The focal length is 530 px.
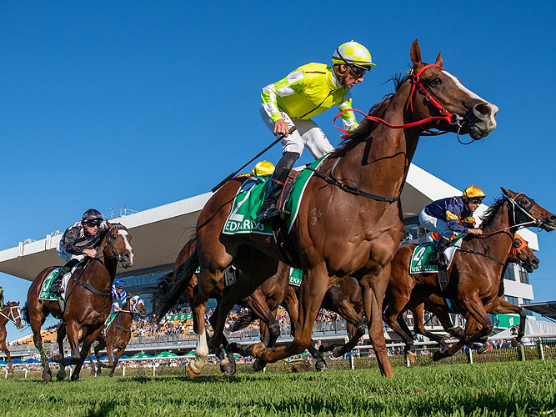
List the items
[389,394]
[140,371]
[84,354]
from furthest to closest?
1. [140,371]
2. [84,354]
3. [389,394]

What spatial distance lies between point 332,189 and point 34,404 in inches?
125

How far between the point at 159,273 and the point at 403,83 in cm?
5186

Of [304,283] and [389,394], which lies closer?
[389,394]

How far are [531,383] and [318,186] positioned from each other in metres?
2.45

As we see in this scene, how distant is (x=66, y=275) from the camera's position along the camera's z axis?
1015cm

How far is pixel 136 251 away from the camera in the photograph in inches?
2008

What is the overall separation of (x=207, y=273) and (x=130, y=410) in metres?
3.40

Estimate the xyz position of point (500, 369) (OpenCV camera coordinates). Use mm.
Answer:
(2364, 1713, 5639)

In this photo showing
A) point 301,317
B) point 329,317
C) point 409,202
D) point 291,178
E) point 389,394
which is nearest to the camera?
point 389,394

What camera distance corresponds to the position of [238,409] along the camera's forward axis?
3.25 m

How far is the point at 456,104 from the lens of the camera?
15.9 feet

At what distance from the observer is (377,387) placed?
4.12 metres

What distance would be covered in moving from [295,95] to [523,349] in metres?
7.63

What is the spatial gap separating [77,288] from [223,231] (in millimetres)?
4483

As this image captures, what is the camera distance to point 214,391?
5106 mm

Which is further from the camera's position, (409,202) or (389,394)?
(409,202)

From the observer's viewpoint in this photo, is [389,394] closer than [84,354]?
Yes

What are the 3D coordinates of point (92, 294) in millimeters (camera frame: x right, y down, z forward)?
(-3233, 1507, 9284)

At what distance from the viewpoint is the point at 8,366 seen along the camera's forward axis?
1940cm

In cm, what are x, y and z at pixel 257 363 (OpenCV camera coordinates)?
(-23, 170, 582)

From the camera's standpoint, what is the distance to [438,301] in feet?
37.0

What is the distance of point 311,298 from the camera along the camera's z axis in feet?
15.2
